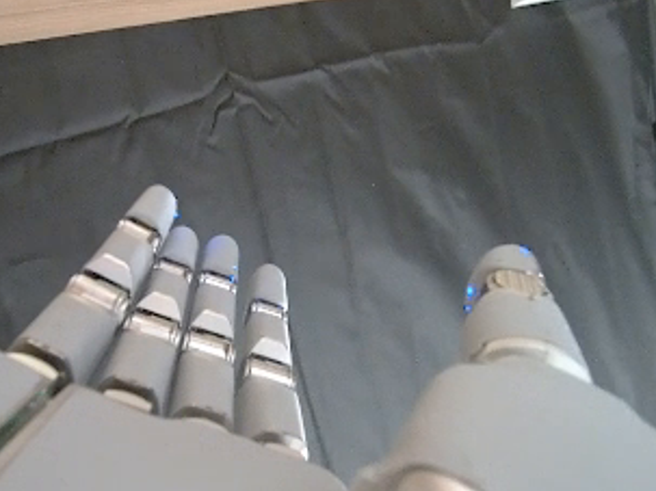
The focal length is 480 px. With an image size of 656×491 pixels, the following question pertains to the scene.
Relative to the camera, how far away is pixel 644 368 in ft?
3.284

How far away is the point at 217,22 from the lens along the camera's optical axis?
1.790 ft

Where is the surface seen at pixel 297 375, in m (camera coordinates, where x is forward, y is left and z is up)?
(0.603, 0.041, -0.155)

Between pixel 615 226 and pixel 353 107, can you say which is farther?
pixel 615 226

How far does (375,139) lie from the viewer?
2.173 feet

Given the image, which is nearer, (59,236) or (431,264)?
(59,236)

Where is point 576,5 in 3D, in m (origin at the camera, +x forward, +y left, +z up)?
(0.863, -0.363, 0.328)

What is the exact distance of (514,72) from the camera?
794 mm

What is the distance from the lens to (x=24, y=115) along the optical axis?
1.437 ft

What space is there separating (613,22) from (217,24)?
680mm

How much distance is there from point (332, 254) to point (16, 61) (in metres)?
0.396

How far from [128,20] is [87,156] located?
0.128 m

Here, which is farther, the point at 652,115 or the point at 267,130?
the point at 652,115

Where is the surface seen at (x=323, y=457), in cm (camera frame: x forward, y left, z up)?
(62.8, 0.8, -26.5)

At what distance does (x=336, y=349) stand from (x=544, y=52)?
0.525 meters

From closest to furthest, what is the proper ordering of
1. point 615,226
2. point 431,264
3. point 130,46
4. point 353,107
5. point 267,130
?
point 130,46 < point 267,130 < point 353,107 < point 431,264 < point 615,226

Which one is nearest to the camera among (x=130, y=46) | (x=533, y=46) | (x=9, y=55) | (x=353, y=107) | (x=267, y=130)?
(x=9, y=55)

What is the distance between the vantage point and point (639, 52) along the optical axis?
0.953 metres

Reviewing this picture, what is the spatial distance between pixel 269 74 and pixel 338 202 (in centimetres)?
16.4

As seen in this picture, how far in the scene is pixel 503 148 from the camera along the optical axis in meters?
0.786

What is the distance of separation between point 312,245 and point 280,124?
139 millimetres

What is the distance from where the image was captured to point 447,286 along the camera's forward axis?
733 mm

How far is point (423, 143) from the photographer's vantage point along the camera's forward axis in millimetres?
705
